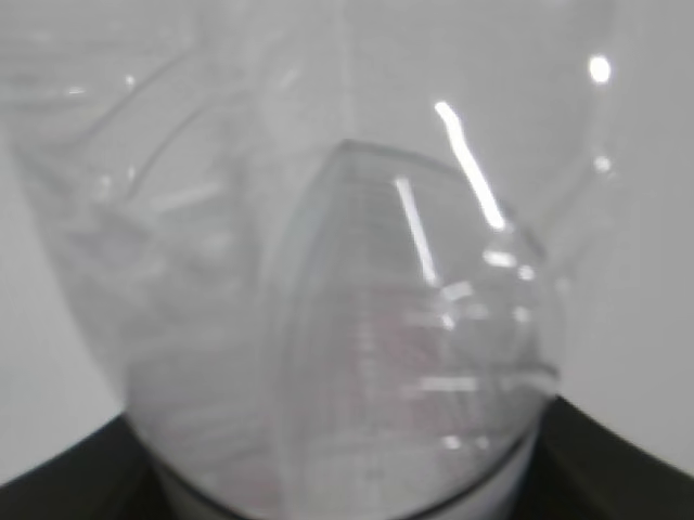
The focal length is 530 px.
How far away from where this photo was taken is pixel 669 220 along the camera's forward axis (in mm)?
307

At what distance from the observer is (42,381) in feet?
1.010

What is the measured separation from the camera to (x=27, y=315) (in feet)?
0.972

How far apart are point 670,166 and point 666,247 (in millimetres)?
49

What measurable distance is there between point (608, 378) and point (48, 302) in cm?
31.7

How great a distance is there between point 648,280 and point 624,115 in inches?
3.98

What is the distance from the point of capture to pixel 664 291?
0.295 meters

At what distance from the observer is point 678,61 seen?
1.068ft

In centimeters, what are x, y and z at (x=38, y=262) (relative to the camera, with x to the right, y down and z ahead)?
(-17.7, 1.3, 30.6)

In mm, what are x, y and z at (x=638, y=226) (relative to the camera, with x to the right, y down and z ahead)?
(166, -8, 308)

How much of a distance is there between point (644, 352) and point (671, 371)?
0.016 m

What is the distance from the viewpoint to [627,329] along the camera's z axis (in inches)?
11.43

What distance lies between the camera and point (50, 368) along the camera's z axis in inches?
12.45

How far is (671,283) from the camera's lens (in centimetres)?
29.6

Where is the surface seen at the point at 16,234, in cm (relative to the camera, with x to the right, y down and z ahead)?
(-17.9, -0.3, 28.9)

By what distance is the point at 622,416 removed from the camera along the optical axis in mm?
274
